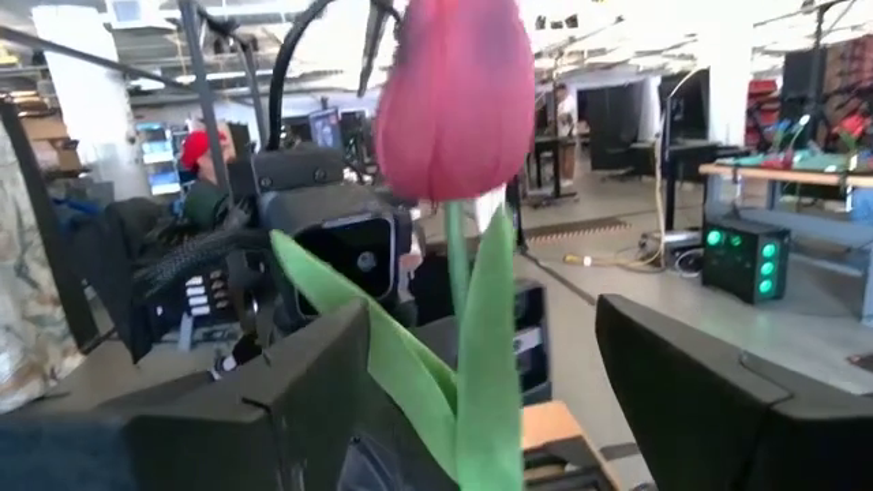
### the green leaf @ (489,390) less than 5cm from the end effector fingertips
Yes or no?
yes

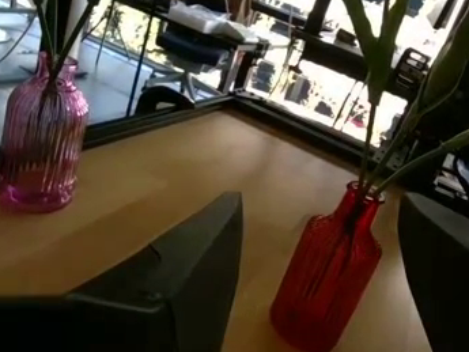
### the red vase @ (337,253) less than 9.7cm from the end effector fingertips
Yes or no?
no

